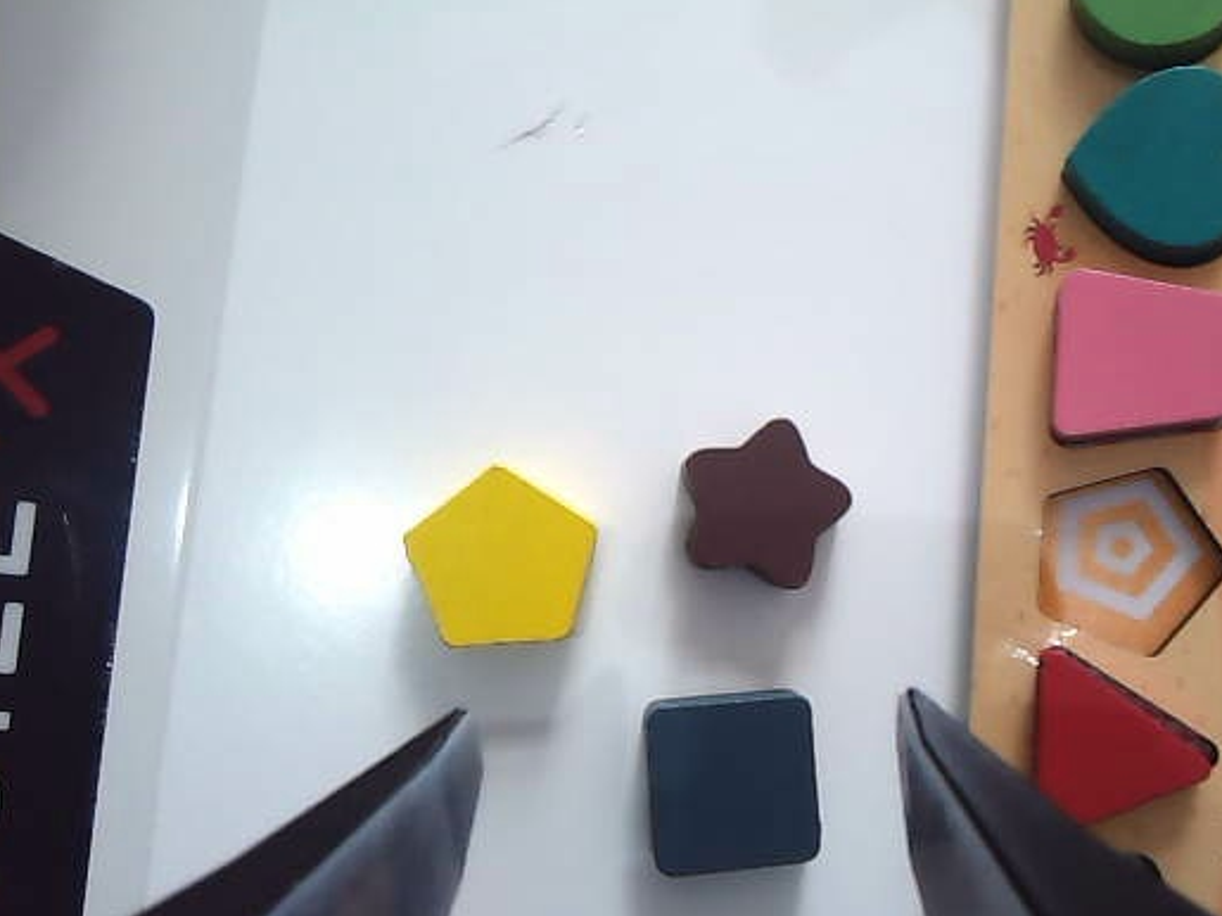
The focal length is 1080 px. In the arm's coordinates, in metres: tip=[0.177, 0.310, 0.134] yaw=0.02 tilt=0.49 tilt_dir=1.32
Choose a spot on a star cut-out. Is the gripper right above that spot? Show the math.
Star cut-out: pixel (765, 501)
Where the gripper would land: (633, 675)
Error right in the picture ≈ 0.022 m
Error up in the picture ≈ 0.037 m
Picture right, in the arm's axes = (cos(yaw), sin(yaw)) = (cos(0.02), sin(0.02)) = (1.000, 0.020)
Picture up, in the arm's axes = (-sin(yaw), cos(yaw)) = (-0.020, 1.000)
Move = error right · picture right + error up · picture up = 0.022 · (1.000, 0.020) + 0.037 · (-0.020, 1.000) = (0.021, 0.037) m
Goal = tip + move = (0.177, 0.310) + (0.021, 0.037) = (0.198, 0.347) m
Length of the move = √(0.021² + 0.037²) = 0.043 m
Lined up (within 0.02 m)? 0.043 ≥ 0.02, so no
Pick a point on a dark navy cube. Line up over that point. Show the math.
Dark navy cube: pixel (727, 755)
Where the gripper would land: (633, 675)
Error right in the picture ≈ 0.018 m
Error up in the picture ≈ -0.013 m
Picture right, in the arm's axes = (cos(yaw), sin(yaw)) = (cos(0.02), sin(0.02)) = (1.000, 0.020)
Picture up, in the arm's axes = (-sin(yaw), cos(yaw)) = (-0.020, 1.000)
Move = error right · picture right + error up · picture up = 0.018 · (1.000, 0.020) + (-0.013) · (-0.020, 1.000) = (0.018, -0.013) m
Goal = tip + move = (0.177, 0.310) + (0.018, -0.013) = (0.195, 0.297) m
Length of the move = √(0.018² + (-0.013)²) = 0.022 m
Lined up before moving (within 0.02 m)? 0.022 ≥ 0.02, so no
